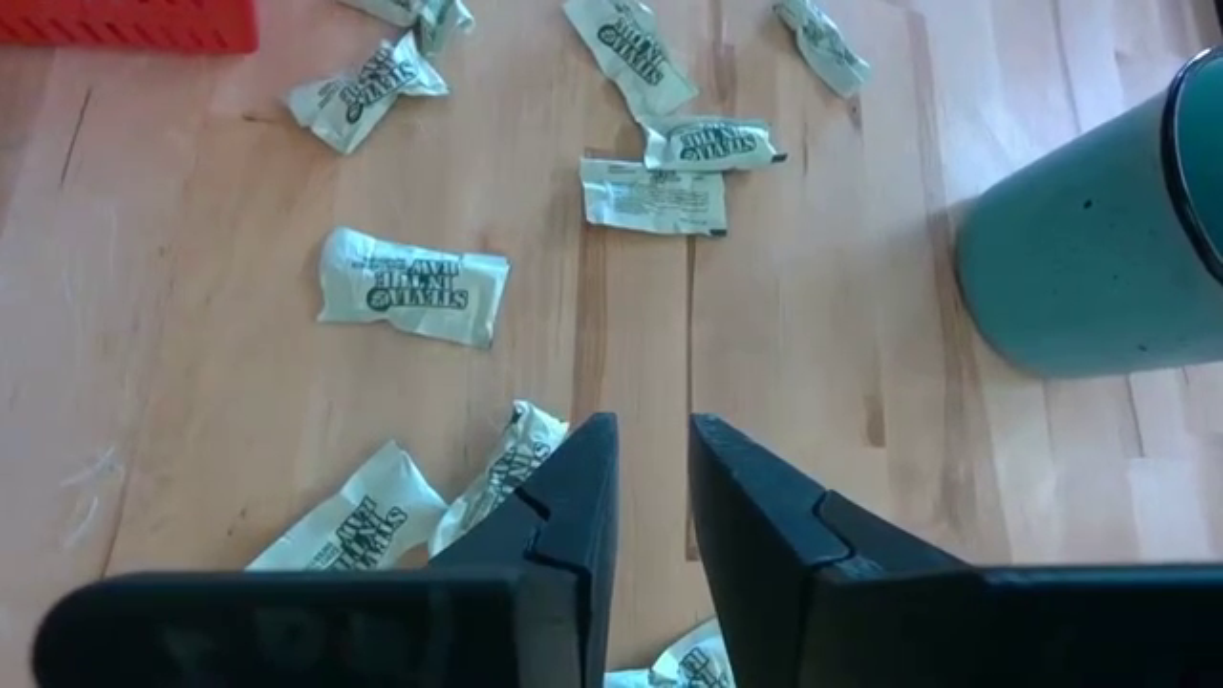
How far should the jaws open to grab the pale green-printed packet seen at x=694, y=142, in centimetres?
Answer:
2.3 centimetres
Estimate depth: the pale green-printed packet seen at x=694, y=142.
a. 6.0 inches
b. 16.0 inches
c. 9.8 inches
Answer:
c. 9.8 inches
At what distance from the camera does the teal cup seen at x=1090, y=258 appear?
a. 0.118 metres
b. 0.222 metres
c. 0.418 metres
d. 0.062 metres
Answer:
b. 0.222 metres
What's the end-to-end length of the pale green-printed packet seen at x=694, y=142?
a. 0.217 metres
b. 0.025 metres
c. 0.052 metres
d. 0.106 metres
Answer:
c. 0.052 metres
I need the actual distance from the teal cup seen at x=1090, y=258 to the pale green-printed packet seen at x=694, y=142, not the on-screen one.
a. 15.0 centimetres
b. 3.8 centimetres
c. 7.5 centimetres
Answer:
a. 15.0 centimetres
